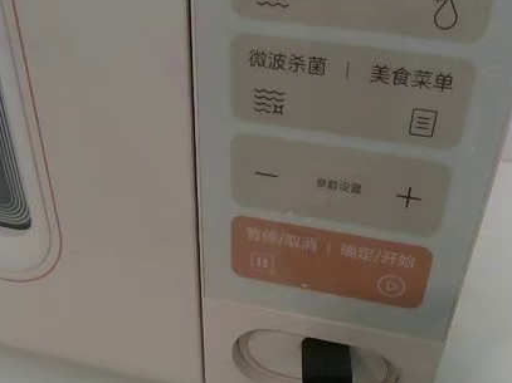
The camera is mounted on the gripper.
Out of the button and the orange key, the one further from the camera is the button.
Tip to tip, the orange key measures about 6 centimetres.
